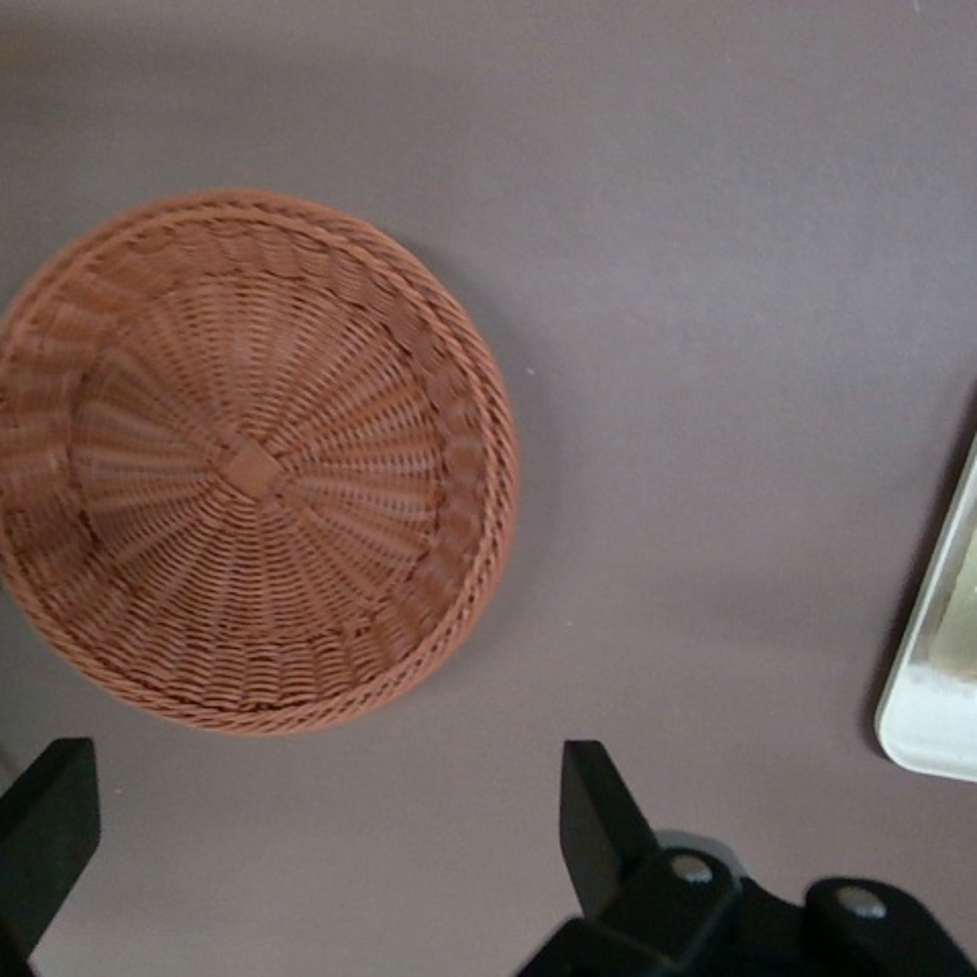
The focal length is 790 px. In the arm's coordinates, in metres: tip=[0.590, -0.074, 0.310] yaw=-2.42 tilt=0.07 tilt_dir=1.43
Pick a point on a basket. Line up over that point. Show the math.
Basket: pixel (245, 461)
Spot straight below the gripper: (397, 481)
Gap right in the image ≈ -0.087 m
Gap up in the image ≈ 0.013 m
Image right, in the arm's axes = (cos(yaw), sin(yaw)) = (cos(-2.42), sin(-2.42)) = (-0.751, -0.661)
Image up, in the arm's axes = (-sin(yaw), cos(yaw)) = (0.661, -0.751)
Move = gap right · image right + gap up · image up = -0.087 · (-0.751, -0.661) + 0.013 · (0.661, -0.751) = (0.074, 0.048) m
Goal = tip + move = (0.590, -0.074) + (0.074, 0.048) = (0.664, -0.026) m
Length of the move = √(0.074² + 0.048²) = 0.088 m
Lined up before moving (within 0.02 m)? 0.088 ≥ 0.02, so no
